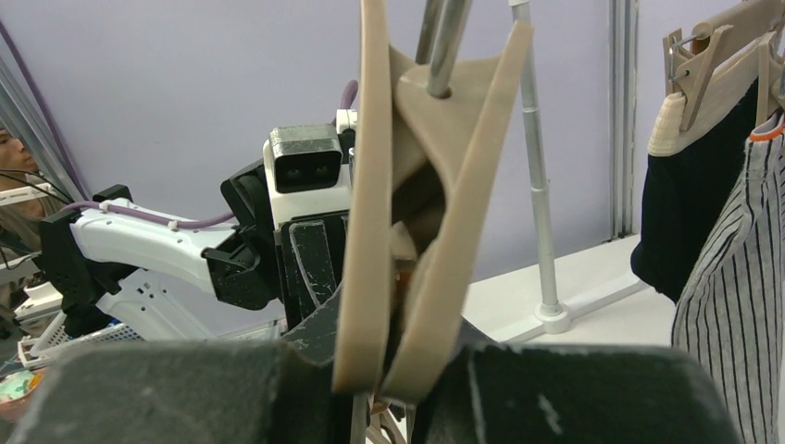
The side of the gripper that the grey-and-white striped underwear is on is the right.
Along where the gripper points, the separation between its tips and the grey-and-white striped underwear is 34 mm.
